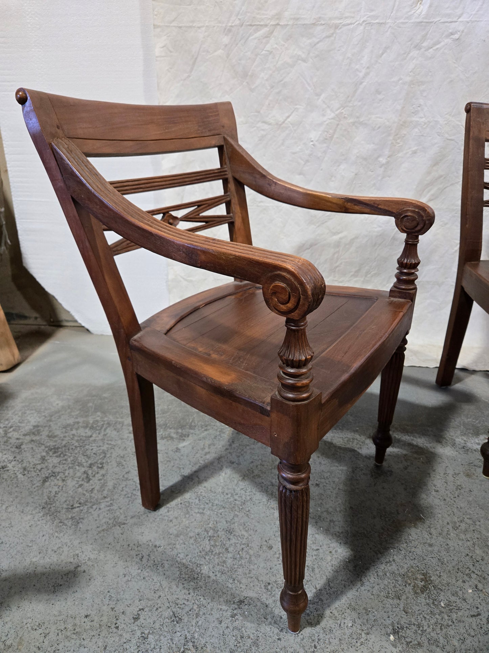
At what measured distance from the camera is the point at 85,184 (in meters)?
0.78

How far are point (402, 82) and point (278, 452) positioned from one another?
1415 millimetres

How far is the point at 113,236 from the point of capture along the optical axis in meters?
1.90

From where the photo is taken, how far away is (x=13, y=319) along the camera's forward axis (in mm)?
2188

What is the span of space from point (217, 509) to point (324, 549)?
0.28 m

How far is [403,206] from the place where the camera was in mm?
998

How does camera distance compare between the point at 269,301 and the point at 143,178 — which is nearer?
the point at 269,301

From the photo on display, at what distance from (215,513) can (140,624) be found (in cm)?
31

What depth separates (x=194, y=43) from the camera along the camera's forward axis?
62.9 inches

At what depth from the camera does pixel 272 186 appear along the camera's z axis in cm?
114

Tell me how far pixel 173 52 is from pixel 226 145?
69cm

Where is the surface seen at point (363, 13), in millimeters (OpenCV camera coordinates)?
(390, -1022, 1507)

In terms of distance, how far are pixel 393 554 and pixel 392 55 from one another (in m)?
1.51

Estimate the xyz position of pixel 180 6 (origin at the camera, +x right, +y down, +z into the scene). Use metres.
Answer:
(-0.22, -1.09, 1.56)

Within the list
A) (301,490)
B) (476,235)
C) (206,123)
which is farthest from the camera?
(476,235)

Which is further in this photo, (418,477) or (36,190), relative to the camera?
(36,190)

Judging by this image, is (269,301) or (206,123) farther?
(206,123)

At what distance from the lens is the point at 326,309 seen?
107 centimetres

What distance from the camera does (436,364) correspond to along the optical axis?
179 cm

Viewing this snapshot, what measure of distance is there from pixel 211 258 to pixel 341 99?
4.05 feet

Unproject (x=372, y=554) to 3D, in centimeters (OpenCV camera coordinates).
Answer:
(28, 50, 102)

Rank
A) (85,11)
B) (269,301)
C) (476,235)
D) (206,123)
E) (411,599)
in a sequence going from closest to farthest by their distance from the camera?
(269,301)
(411,599)
(206,123)
(476,235)
(85,11)

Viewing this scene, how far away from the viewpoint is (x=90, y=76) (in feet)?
5.57
